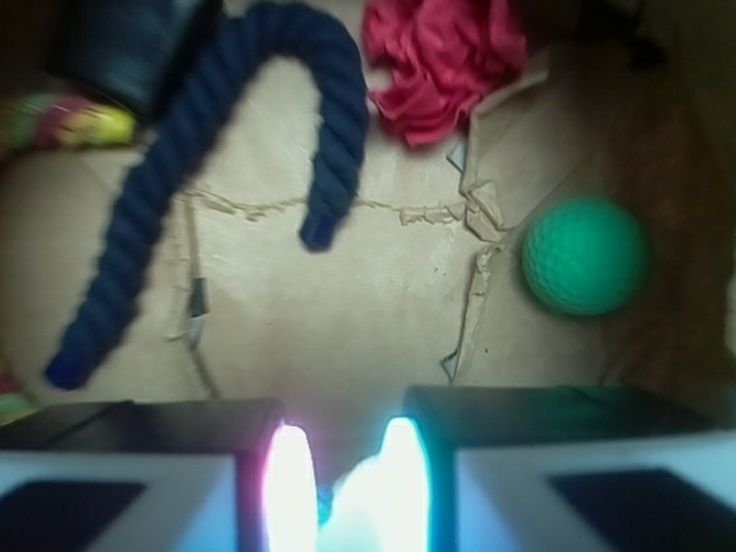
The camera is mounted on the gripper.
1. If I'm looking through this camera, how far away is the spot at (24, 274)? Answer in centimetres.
14.8 cm
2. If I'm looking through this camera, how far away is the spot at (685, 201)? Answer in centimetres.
14.8 cm
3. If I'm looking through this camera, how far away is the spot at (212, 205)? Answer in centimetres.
15.8 cm
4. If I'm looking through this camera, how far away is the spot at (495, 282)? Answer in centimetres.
17.3 cm
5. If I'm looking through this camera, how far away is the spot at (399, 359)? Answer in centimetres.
16.9 cm
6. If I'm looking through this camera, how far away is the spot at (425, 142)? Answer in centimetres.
15.5 cm
